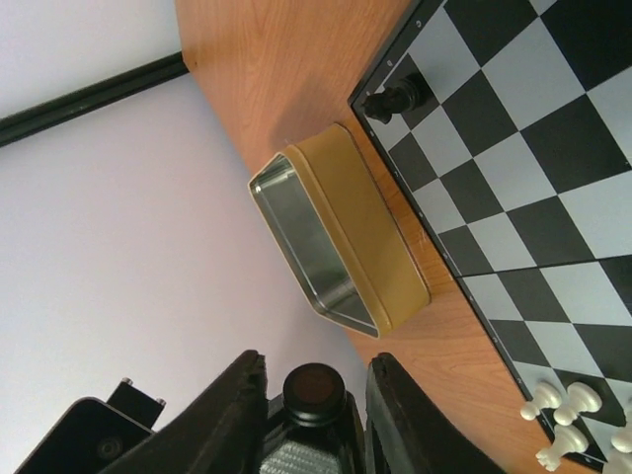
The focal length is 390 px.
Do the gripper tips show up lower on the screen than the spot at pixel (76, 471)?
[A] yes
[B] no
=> [B] no
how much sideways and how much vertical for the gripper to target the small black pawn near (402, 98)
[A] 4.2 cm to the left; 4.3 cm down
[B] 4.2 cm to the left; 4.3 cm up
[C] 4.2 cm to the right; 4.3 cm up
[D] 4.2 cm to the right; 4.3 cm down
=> [C] 4.2 cm to the right; 4.3 cm up
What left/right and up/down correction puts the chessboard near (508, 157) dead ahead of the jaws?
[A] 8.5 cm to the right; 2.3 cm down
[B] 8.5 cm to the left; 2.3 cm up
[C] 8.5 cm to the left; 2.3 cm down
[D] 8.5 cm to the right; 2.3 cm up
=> [D] 8.5 cm to the right; 2.3 cm up
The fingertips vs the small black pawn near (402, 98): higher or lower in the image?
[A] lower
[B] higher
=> [A] lower
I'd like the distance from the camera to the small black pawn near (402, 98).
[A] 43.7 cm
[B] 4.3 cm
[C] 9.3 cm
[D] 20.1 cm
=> [D] 20.1 cm
